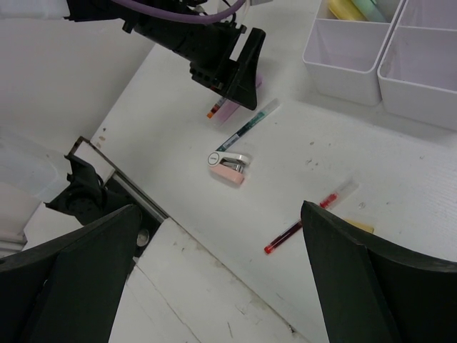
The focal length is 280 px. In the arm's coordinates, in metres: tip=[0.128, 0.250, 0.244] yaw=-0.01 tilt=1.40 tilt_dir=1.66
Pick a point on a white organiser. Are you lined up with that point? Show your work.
White organiser: pixel (343, 53)
Going straight down, the gripper lands at: (327, 271)
Gap right in the picture ≈ 0.080 m
Gap up in the picture ≈ 0.259 m
Picture right, in the arm's axes = (cos(yaw), sin(yaw)) = (cos(-0.01), sin(-0.01)) = (1.000, -0.010)
Picture up, in the arm's axes = (-sin(yaw), cos(yaw)) = (0.010, 1.000)
Move = gap right * picture right + gap up * picture up = 0.080 * (1.000, -0.010) + 0.259 * (0.010, 1.000) = (0.083, 0.258) m
New position = tip + move = (0.128, 0.250) + (0.083, 0.258) = (0.211, 0.508) m
Length of the move = sqrt(0.083^2 + 0.258^2) = 0.271 m
Lined up (within 0.02 m)? 0.271 >= 0.02, so no
